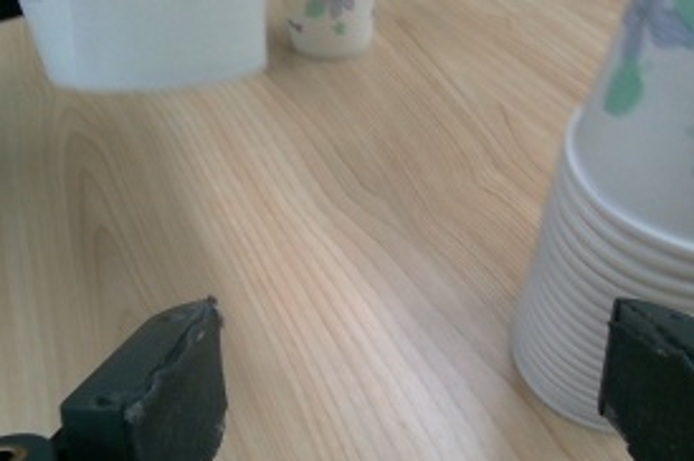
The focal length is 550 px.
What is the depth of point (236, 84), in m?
0.341
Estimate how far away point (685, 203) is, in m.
0.117
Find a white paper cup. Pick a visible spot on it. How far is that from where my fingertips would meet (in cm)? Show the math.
Where the fingertips would meet: at (412, 335), depth ≈ 11.2 cm
White paper cup: at (117, 44), depth ≈ 11.8 cm
Forward = object depth - fingertip depth = 11.8 - 11.2 = 0.6 cm
Right of the fingertips ≈ -6.3 cm
Down from the fingertips ≈ -6.2 cm
Straight-line distance = √(forward² + right² + down²) = √(0.6² + (-6.3)² + (-6.2)²) = 8.9 cm
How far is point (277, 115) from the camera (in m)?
0.320
